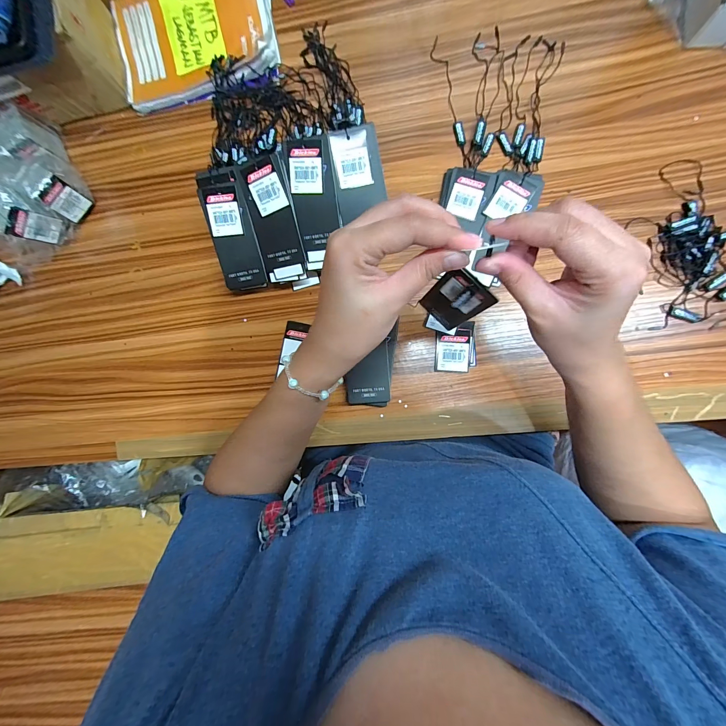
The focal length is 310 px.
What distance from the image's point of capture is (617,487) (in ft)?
0.86

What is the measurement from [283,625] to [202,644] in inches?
1.67

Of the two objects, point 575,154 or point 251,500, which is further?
point 575,154

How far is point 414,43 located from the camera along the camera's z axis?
0.39m

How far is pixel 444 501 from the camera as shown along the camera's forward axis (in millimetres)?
232

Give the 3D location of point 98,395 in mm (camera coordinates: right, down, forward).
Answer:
(-347, 42, 413)

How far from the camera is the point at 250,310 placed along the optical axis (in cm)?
40.2

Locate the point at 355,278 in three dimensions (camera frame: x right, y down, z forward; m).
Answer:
(-0.004, -0.048, 0.179)

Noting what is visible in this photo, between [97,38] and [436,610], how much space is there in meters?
0.68

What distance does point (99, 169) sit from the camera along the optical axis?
0.43 meters

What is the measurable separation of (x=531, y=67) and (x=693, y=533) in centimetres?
49.9

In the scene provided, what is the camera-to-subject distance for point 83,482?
1.584ft

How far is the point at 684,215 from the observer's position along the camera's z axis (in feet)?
1.13

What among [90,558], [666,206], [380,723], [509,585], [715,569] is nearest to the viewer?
[380,723]

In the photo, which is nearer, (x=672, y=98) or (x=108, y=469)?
(x=672, y=98)

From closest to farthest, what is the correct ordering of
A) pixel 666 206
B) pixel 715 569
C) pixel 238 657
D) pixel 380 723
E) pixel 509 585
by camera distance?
pixel 380 723, pixel 238 657, pixel 509 585, pixel 715 569, pixel 666 206

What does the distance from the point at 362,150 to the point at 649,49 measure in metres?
0.36

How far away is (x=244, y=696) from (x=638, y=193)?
54.3 centimetres

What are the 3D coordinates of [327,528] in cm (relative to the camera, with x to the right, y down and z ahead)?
(-2.3, 10.9, 20.7)

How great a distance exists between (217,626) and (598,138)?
1.863ft

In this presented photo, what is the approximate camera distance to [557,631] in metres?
0.16

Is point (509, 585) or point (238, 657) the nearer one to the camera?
point (238, 657)

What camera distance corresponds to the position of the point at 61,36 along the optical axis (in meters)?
0.34
